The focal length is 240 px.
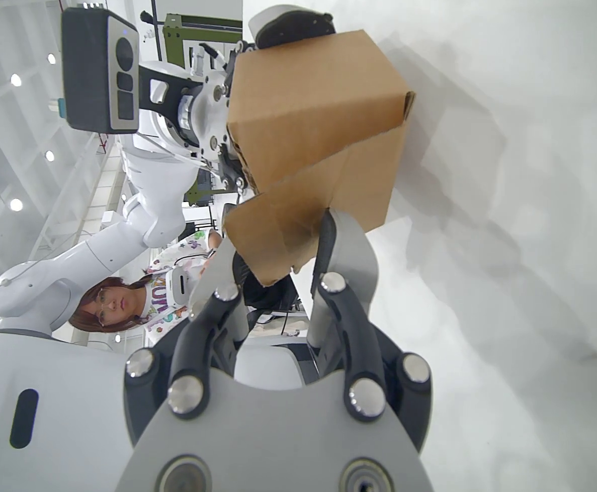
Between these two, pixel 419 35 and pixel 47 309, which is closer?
pixel 419 35

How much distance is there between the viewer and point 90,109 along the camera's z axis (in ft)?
0.383

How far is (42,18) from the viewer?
11.421ft

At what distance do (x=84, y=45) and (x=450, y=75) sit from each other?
0.636 ft

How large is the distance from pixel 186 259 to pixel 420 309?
38.55 inches

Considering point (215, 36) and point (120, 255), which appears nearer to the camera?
point (120, 255)

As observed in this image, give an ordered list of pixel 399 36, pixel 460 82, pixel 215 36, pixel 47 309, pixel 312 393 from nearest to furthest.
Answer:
1. pixel 312 393
2. pixel 460 82
3. pixel 399 36
4. pixel 47 309
5. pixel 215 36

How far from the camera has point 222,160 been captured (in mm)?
194

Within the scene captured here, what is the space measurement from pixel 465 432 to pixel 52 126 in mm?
7023

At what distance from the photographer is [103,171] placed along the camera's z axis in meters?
5.428

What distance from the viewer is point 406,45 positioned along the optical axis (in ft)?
0.444

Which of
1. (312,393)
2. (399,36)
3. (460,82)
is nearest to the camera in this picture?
(312,393)

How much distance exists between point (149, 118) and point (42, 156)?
631.9cm

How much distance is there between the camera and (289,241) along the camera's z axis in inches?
4.93

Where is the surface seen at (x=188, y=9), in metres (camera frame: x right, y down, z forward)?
(-0.563, -1.218, 1.044)

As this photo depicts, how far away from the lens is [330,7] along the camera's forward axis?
0.614 feet

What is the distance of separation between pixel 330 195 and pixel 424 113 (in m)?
0.084

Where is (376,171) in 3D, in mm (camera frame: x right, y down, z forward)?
(38, -37, 117)

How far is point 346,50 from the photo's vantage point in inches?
4.67

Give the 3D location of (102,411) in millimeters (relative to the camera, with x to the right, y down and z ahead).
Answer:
(-279, 238, 322)

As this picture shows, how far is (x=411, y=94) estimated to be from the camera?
3.92 inches

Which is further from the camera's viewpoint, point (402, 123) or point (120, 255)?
point (120, 255)
